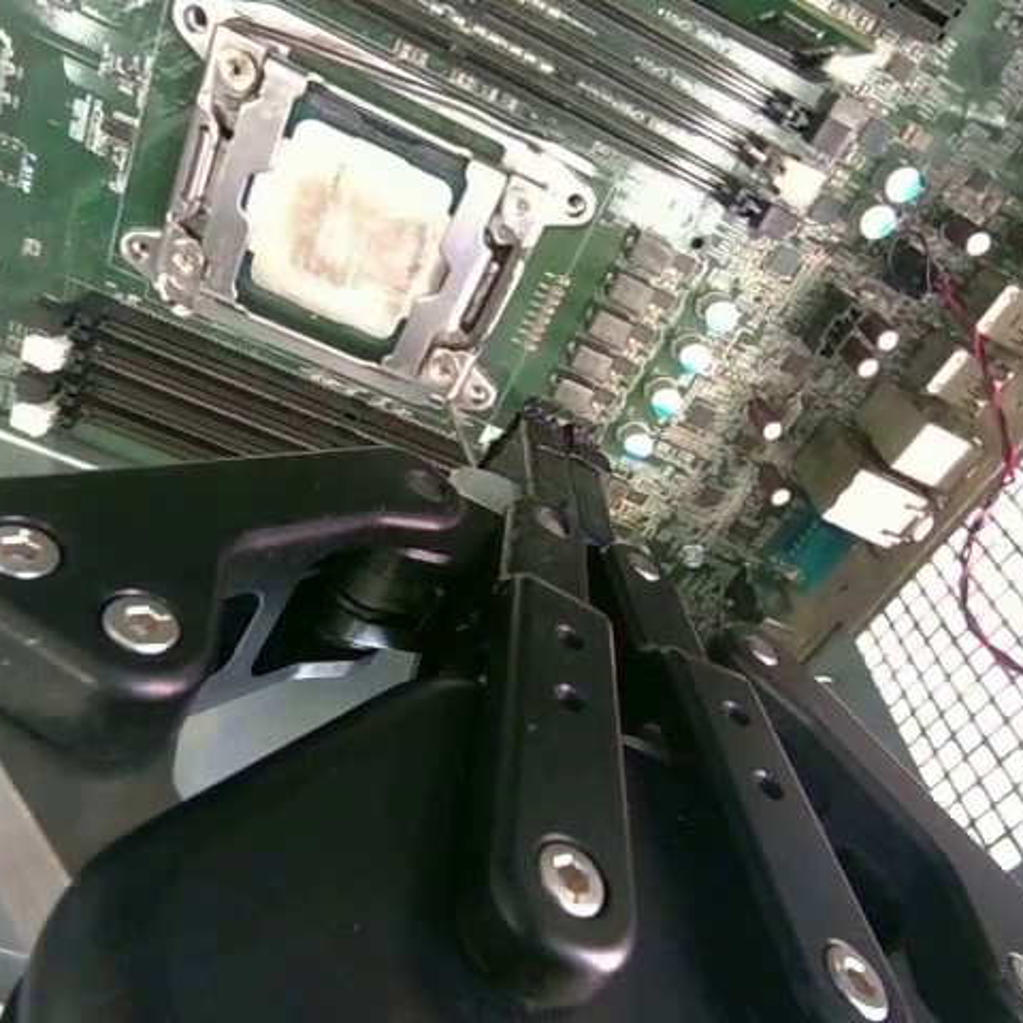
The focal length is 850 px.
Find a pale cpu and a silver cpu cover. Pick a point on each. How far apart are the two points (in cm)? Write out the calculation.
Pale cpu: at (342, 214), depth ≈ 19.8 cm
Silver cpu cover: at (205, 195), depth ≈ 19.8 cm
Difference across the image ≈ 3.3 cm
Depth difference = 19.8 − 19.8 = 0.0 cm
Straight-line distance = √(difference across the image² + depth difference²) = √(3.3² + 0.0²) = 3.3 cm
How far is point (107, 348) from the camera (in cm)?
22.2
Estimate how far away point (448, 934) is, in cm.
6.1
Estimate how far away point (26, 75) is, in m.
0.190
